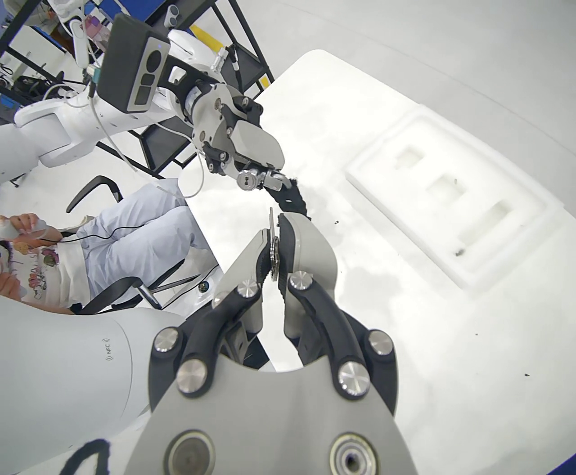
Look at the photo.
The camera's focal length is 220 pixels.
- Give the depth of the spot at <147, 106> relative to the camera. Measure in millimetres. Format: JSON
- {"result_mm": 194}
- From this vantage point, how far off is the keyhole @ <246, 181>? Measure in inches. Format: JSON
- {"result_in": 7.4}
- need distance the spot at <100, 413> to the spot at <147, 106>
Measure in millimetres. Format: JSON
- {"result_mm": 437}
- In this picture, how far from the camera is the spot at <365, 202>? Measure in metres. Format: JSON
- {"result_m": 0.464}
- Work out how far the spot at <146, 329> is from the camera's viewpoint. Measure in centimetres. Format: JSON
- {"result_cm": 41.5}
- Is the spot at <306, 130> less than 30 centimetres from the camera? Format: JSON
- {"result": false}
